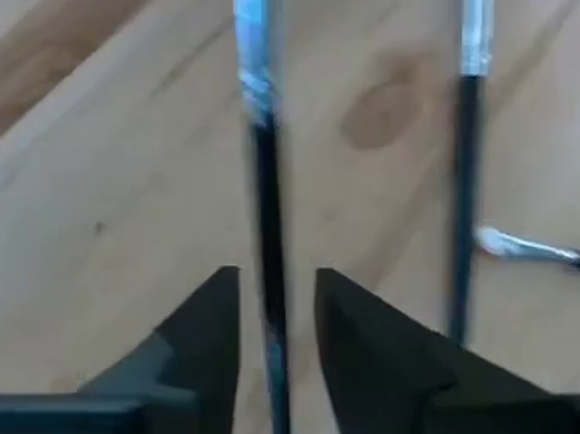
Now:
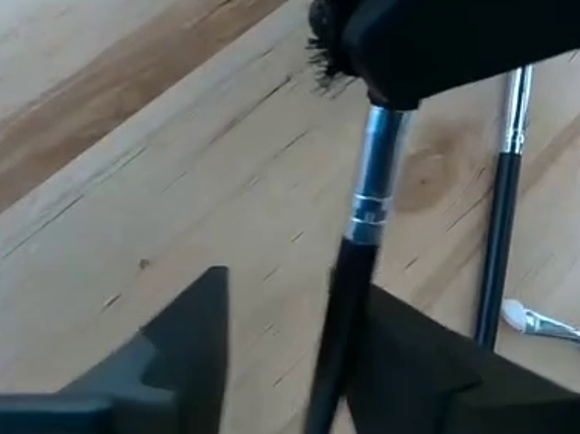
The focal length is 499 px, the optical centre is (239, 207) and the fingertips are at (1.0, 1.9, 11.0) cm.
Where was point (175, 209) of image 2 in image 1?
[124, 169]
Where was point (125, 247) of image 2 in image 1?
[75, 213]
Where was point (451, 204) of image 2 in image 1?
[417, 135]
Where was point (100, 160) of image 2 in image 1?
[38, 125]
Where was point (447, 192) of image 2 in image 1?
[411, 123]
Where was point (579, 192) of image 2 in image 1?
[550, 109]
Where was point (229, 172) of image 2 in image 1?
[177, 125]
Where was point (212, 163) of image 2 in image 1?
[157, 117]
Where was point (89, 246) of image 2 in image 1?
[39, 215]
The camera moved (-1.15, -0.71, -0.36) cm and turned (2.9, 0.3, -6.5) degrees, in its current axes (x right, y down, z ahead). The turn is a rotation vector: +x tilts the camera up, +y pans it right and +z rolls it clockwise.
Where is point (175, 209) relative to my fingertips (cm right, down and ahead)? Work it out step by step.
In image 1: (124, 169)
Lens distortion: small
Without the rotation = (124, 169) rotated by (-2.9, -0.3, 6.5) degrees = (125, 181)
Disparity in x = 125 - 175 = -50 px
Pixels from centre = 125 - 239 = -114 px
Depth = (focal length * move right - pixels from centre * move ahead) / disparity = (499 * (-1.15) - (-114) * (-0.36)) / (-50) = (-573.85 - 41.04) / (-50) = -614.89 / (-50) = 12.3 cm
Right of the camera = (x - centre x) * depth / focal length = (175 - 239) * 12.3 / 499 = -1.6 cm
Down from the camera = (y - centre y) * depth / focal length = (209 - 207) * 12.3 / 499 = 0.0 cm
From the fingertips = (right, down, depth) - fingertips = (-1.6, 0.0, 12.3) - (1.0, 1.9, 11.0) = (-2.6, -1.9, 1.3) cm
Between the fingers? no
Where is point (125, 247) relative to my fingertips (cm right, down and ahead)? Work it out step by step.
In image 1: (75, 213)
Lens distortion: small
Without the rotation = (75, 213) rotated by (-2.9, -0.3, 6.5) degrees = (71, 219)
Disparity in x = 71 - 125 = -54 px
Pixels from centre = 71 - 239 = -168 px
Depth = (focal length * move right - pixels from centre * move ahead) / disparity = (499 * (-1.15) - (-168) * (-0.36)) / (-54) = (-573.85 - 60.48) / (-54) = -634.33 / (-54) = 11.7 cm
Right of the camera = (x - centre x) * depth / focal length = (125 - 239) * 11.7 / 499 = -2.7 cm
Down from the camera = (y - centre y) * depth / focal length = (247 - 207) * 11.7 / 499 = 0.9 cm
From the fingertips = (right, down, depth) - fingertips = (-2.7, 0.9, 11.7) - (1.0, 1.9, 11.0) = (-3.7, -1.0, 0.7) cm
Between the fingers? maybe
